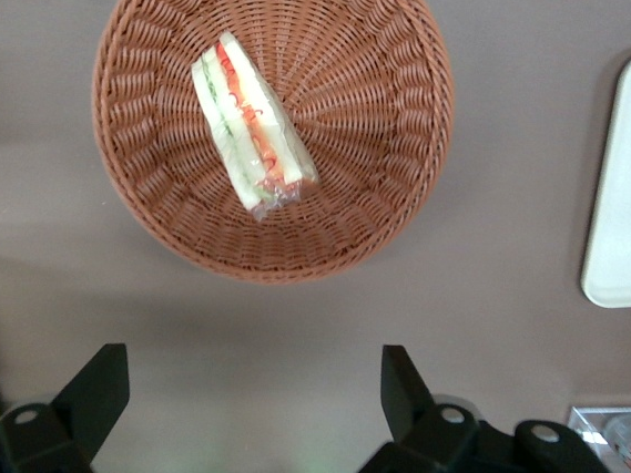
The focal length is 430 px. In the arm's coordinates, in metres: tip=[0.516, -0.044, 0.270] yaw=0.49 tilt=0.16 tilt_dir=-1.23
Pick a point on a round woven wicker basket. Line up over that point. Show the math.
Round woven wicker basket: pixel (382, 180)
Where the gripper would land: (282, 177)
Gap right in the picture ≈ 0.094 m
Gap up in the picture ≈ 0.001 m
Picture right, in the arm's axes = (cos(yaw), sin(yaw)) = (cos(0.49), sin(0.49)) = (0.882, 0.471)
Picture up, in the arm's axes = (-sin(yaw), cos(yaw)) = (-0.471, 0.882)
Move = gap right × picture right + gap up × picture up = 0.094 × (0.882, 0.471) + 0.001 × (-0.471, 0.882) = (0.082, 0.045) m
Goal = tip + move = (0.516, -0.044) + (0.082, 0.045) = (0.598, 0.001) m
Distance to move = √(0.082² + 0.045²) = 0.094 m
Lined up before moving (within 0.02 m)? 0.094 ≥ 0.02, so no
